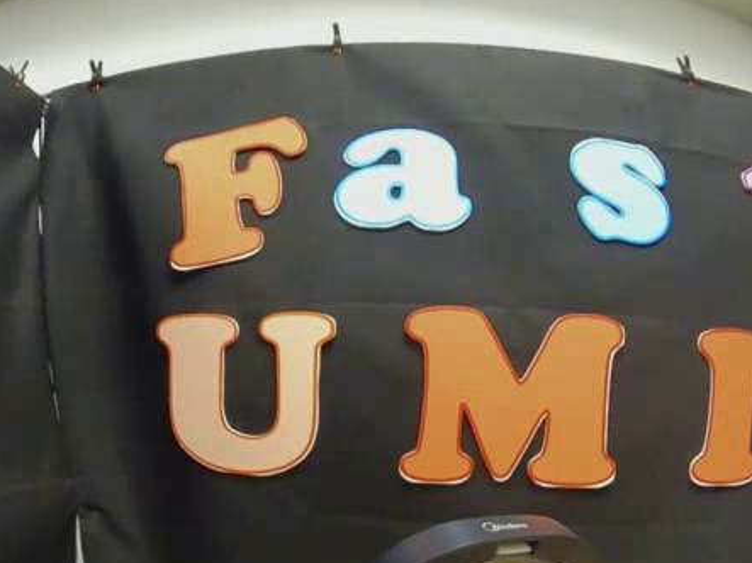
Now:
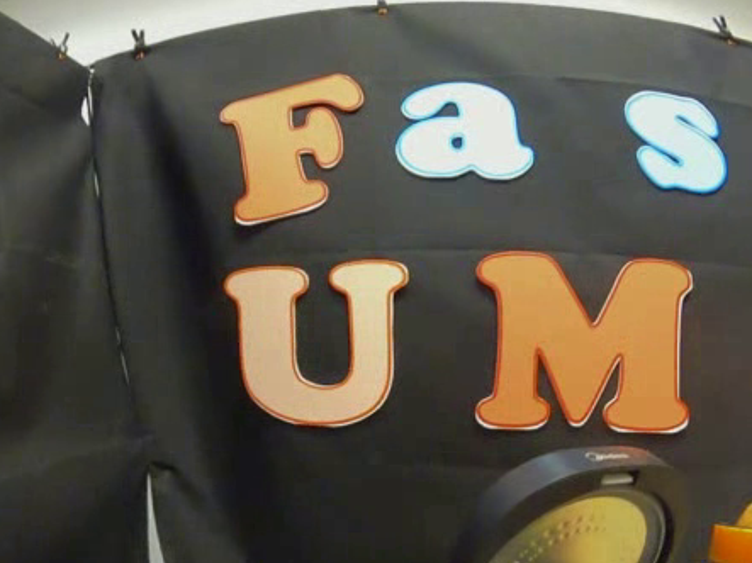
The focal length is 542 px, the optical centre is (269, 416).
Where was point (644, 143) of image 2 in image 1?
[586, 193]
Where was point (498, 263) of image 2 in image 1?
[427, 317]
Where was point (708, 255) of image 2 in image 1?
[643, 309]
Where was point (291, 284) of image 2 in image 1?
[221, 332]
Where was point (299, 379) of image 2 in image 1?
[226, 427]
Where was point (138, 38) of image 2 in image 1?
[95, 69]
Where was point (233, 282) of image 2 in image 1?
[165, 328]
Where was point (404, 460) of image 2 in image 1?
[327, 511]
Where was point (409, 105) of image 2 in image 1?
[352, 152]
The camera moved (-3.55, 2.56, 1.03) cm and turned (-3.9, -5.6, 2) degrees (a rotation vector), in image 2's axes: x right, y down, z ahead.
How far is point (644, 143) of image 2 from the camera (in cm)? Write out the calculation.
Same point in image 1: (586, 193)
Lens distortion: too large to triangulate
Depth: about 62.5 cm
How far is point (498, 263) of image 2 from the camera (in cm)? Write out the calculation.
Same point in image 1: (427, 317)
Lens distortion: too large to triangulate
Depth: about 74.4 cm
